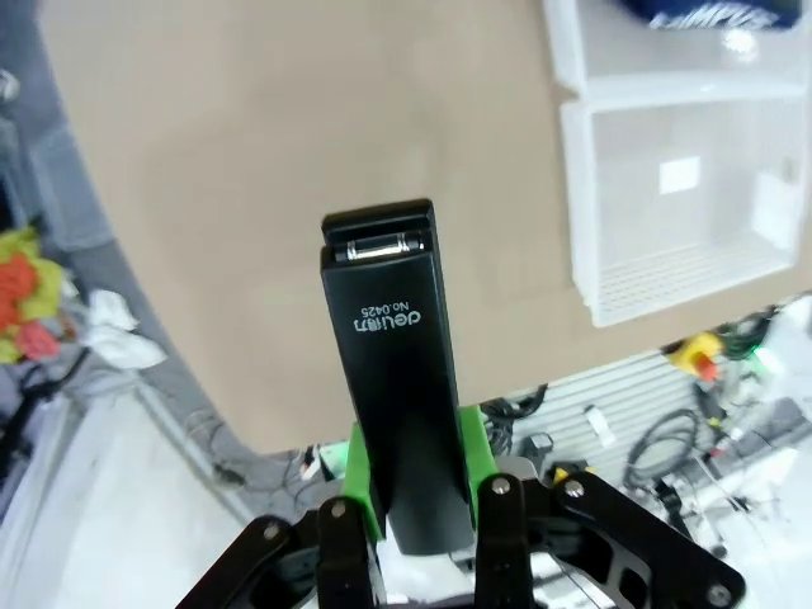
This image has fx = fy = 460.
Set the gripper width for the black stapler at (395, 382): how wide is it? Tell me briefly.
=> 0.027 meters
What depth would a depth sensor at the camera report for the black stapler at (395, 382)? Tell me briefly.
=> About 0.114 meters from the camera.
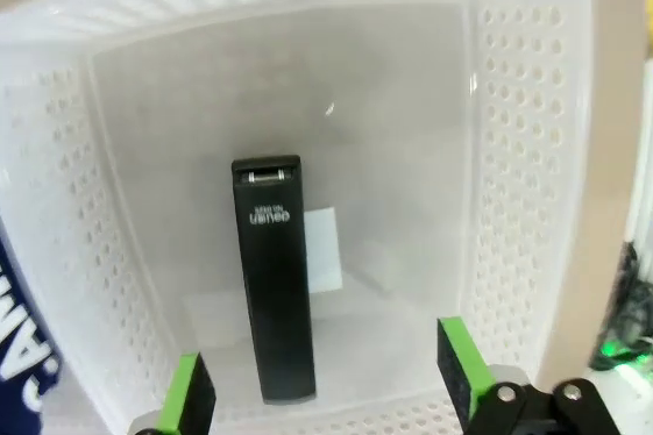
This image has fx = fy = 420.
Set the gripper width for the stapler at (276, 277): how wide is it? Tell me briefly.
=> 0.027 meters
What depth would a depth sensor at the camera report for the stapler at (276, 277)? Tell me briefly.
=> About 0.178 meters from the camera.
